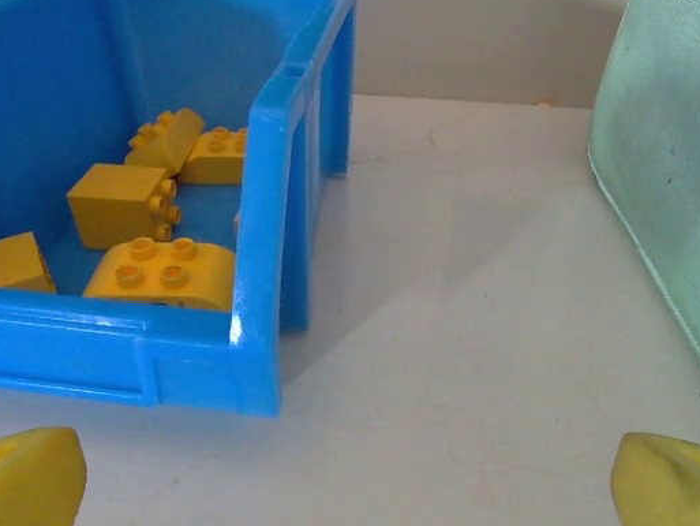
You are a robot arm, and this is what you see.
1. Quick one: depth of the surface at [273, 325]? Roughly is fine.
Somewhere near 15 cm.
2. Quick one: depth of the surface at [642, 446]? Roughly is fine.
Somewhere near 9 cm.
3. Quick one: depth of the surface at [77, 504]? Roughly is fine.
Somewhere near 9 cm.
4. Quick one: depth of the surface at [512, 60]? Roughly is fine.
Somewhere near 46 cm.
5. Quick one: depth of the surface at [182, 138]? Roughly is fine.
Somewhere near 32 cm.
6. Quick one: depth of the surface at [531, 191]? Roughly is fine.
Somewhere near 33 cm.
